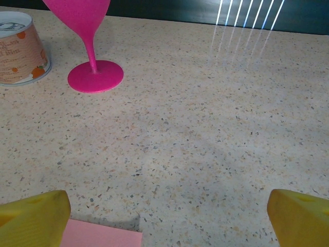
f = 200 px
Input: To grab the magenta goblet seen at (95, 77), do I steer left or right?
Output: The answer is left.
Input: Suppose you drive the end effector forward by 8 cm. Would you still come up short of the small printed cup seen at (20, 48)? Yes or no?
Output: Yes
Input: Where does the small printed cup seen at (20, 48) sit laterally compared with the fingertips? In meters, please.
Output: Something like 0.172 m left.
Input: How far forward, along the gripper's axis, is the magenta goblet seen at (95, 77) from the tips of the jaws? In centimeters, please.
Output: About 20.0 cm along the axis.
